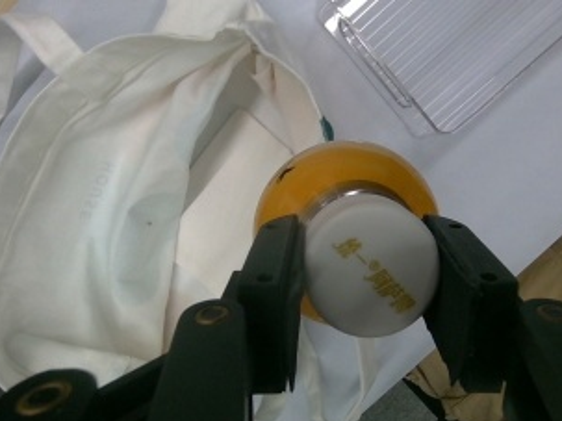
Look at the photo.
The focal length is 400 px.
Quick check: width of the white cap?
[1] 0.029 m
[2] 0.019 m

[1]

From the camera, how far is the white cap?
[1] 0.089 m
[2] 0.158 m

[1]

